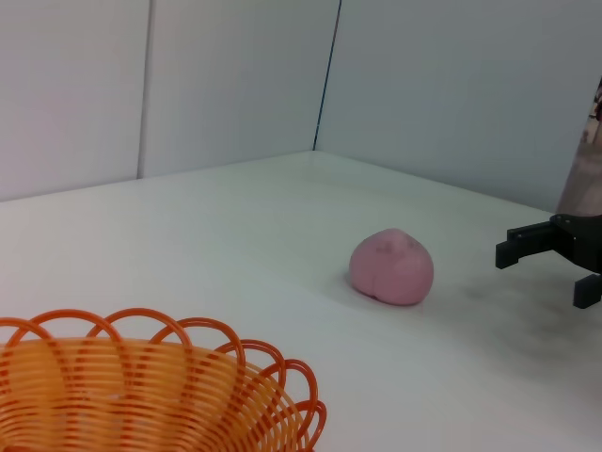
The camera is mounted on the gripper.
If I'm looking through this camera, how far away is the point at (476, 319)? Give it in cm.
42.6 cm

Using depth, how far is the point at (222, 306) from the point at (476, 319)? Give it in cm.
18.9 cm

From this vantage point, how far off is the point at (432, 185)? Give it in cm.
83.0 cm

